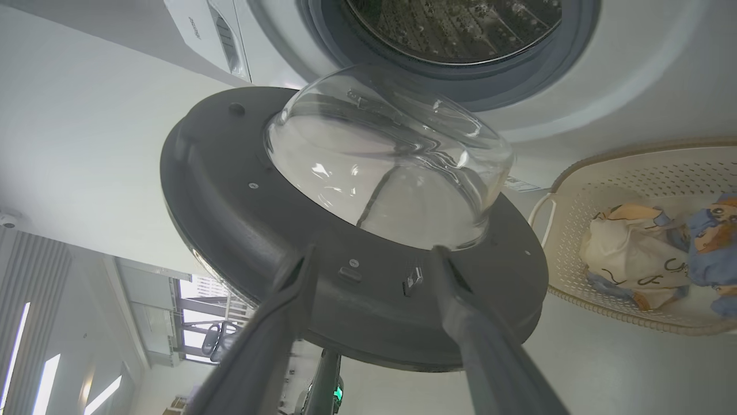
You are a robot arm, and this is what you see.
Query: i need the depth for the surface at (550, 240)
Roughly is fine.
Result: 20 in from the camera.
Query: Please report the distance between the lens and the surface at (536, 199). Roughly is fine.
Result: It's 28 in away.
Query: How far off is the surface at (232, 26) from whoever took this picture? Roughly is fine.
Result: 16 in from the camera.
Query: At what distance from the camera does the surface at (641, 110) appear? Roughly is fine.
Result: The surface at (641, 110) sits about 13 in away.
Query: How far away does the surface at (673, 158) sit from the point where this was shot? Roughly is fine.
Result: I'd estimate 14 in.
